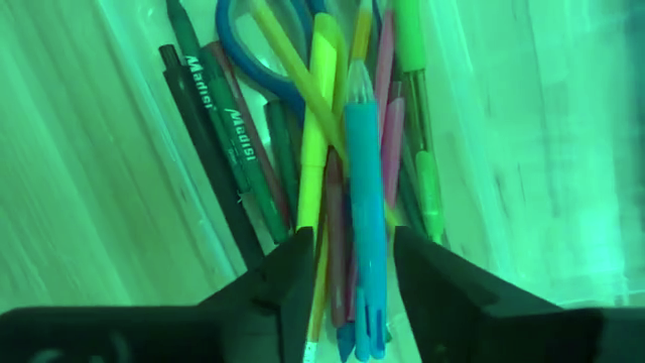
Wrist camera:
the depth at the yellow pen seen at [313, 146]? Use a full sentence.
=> Measured from the camera, the yellow pen seen at [313, 146] is 0.145 m away.
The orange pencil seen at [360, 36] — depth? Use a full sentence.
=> The z-distance from the camera to the orange pencil seen at [360, 36] is 0.146 m.
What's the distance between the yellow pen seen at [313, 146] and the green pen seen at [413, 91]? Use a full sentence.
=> The estimated distance from the green pen seen at [413, 91] to the yellow pen seen at [313, 146] is 0.059 m.
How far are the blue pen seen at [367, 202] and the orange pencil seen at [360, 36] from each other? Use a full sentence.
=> The Euclidean distance from the blue pen seen at [367, 202] to the orange pencil seen at [360, 36] measures 0.074 m.
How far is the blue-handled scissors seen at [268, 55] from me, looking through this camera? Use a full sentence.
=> The distance between the lens and the blue-handled scissors seen at [268, 55] is 0.151 m.
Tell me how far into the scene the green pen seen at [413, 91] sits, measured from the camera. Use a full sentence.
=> Measured from the camera, the green pen seen at [413, 91] is 0.160 m away.
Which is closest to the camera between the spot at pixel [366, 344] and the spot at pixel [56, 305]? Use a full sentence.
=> Looking at the spot at pixel [366, 344] and the spot at pixel [56, 305], what sits nearer the lens is the spot at pixel [56, 305].
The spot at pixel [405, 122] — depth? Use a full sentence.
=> The distance from the camera to the spot at pixel [405, 122] is 0.166 m.
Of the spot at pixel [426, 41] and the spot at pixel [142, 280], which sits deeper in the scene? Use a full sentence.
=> Checking the spot at pixel [426, 41] against the spot at pixel [142, 280], the farther from the camera turns out to be the spot at pixel [426, 41].
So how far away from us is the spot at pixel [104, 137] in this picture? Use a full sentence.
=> From where the picture was taken, the spot at pixel [104, 137] is about 0.134 m away.
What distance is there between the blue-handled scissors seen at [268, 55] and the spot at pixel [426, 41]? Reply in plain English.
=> Straight-line distance, the blue-handled scissors seen at [268, 55] to the spot at pixel [426, 41]: 0.090 m.
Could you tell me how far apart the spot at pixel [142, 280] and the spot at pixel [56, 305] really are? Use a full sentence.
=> distance from the spot at pixel [142, 280] to the spot at pixel [56, 305] is roughly 0.032 m
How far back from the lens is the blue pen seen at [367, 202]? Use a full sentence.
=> From the lens, the blue pen seen at [367, 202] is about 0.141 m away.
